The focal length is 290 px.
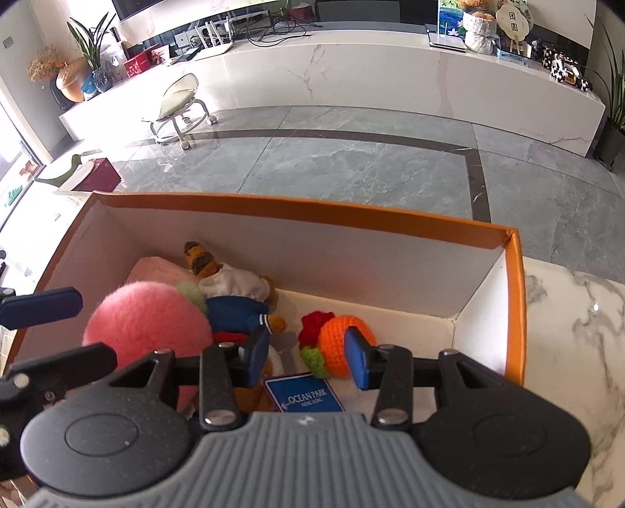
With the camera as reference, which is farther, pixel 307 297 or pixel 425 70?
pixel 425 70

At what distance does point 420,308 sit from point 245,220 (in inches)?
5.38

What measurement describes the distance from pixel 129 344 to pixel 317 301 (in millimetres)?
144

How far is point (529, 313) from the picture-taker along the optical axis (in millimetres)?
196

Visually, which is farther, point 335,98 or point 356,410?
point 335,98

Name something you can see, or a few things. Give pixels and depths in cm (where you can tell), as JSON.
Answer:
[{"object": "white marble bench", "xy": [566, 332]}, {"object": "orange crocheted fruit", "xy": [340, 344]}, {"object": "dressed plush doll", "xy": [234, 305], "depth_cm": 18.2}]

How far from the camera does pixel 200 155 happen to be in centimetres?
110.1

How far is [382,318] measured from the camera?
216mm

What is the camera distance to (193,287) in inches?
7.54

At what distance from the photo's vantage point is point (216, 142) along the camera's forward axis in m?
1.13

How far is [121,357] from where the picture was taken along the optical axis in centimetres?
11.8

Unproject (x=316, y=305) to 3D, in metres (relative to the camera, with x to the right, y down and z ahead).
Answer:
(0.007, 0.033, 0.228)

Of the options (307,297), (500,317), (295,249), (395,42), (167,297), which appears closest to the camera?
(500,317)

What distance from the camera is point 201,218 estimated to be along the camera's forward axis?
0.566ft

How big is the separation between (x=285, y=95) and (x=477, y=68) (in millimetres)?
821

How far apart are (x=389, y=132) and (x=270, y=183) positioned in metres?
0.49

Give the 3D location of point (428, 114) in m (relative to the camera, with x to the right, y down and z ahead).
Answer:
(0.498, -0.614, 1.028)

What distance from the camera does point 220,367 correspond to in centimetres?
8.2
